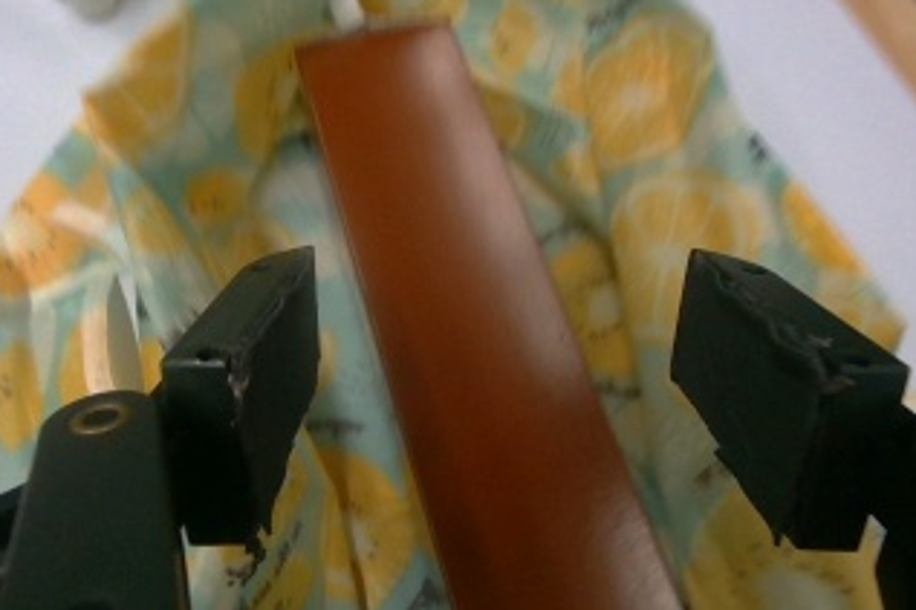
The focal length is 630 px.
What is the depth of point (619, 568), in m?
0.14
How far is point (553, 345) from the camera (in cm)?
15.6
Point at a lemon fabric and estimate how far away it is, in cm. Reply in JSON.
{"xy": [177, 186], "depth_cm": 17.2}
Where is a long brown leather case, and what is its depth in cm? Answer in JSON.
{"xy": [533, 507], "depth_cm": 14.1}
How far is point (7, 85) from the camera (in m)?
0.23
